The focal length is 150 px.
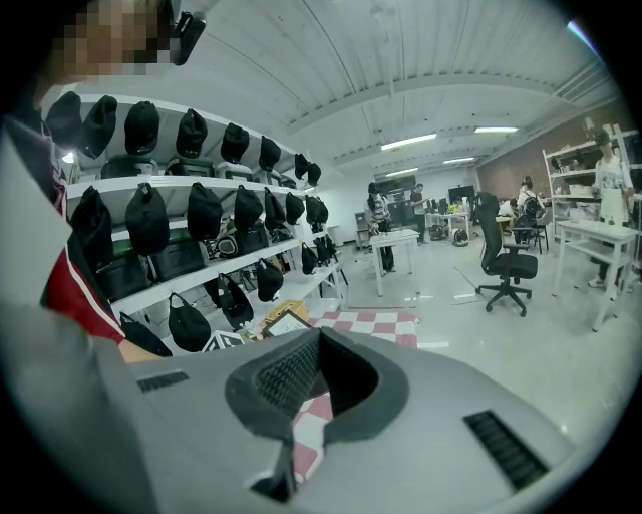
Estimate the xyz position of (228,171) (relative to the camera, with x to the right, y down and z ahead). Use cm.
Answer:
(-60.6, -54.7, 82.2)

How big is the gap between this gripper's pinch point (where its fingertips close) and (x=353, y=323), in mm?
583

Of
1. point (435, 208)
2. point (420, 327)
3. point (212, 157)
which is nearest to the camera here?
point (212, 157)

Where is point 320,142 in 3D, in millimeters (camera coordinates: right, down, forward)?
(-12, -2419, 2798)

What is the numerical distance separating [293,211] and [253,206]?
416 millimetres

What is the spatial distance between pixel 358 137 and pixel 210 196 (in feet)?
11.630

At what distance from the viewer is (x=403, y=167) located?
4090 millimetres

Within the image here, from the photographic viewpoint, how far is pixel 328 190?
4.479m

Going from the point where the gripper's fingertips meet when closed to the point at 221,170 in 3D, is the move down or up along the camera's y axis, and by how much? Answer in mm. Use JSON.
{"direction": "up", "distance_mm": 600}

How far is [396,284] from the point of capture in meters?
2.155

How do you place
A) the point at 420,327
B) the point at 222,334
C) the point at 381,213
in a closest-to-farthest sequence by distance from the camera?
the point at 222,334
the point at 420,327
the point at 381,213

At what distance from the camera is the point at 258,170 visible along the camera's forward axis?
102.9cm

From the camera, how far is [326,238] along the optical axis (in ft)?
5.333

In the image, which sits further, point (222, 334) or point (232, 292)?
point (232, 292)

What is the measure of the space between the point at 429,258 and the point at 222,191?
11.402 ft

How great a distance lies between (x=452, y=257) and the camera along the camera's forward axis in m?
2.437

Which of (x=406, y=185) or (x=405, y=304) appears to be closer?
(x=405, y=304)

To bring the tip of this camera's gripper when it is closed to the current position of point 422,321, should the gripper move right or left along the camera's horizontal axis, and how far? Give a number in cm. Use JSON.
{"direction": "right", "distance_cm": 102.0}

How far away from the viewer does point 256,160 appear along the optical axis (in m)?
1.121

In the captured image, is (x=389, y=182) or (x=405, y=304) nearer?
(x=405, y=304)

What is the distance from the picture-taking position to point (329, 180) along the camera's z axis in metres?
4.394

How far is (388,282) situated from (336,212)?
296.8 cm

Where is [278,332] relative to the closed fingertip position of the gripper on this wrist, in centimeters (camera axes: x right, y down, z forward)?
(-15.7, 24.7, 42.6)

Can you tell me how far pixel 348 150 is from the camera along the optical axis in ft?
11.130

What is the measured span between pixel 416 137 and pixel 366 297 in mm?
3216

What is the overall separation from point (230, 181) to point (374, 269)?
2897mm

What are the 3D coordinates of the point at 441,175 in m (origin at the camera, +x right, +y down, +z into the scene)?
(3.883, -2.566, 3.757)
